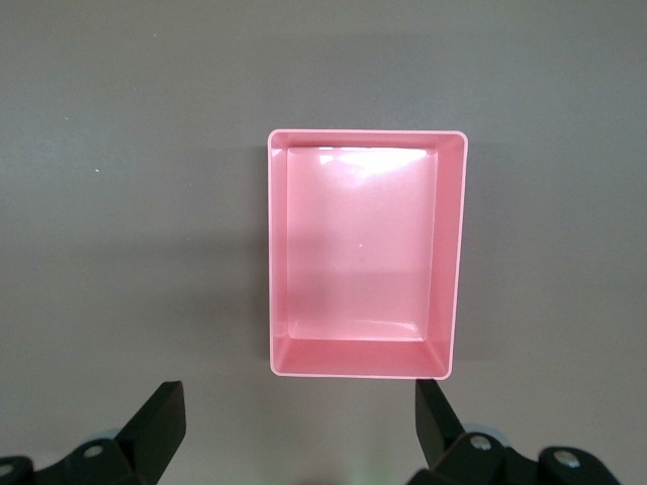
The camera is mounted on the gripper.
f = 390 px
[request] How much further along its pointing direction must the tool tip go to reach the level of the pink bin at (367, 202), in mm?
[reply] About 427 mm.
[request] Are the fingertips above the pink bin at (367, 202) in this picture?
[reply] No.
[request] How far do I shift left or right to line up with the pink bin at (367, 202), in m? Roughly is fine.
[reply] Right 0.08 m.
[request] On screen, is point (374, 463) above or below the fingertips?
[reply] Below.
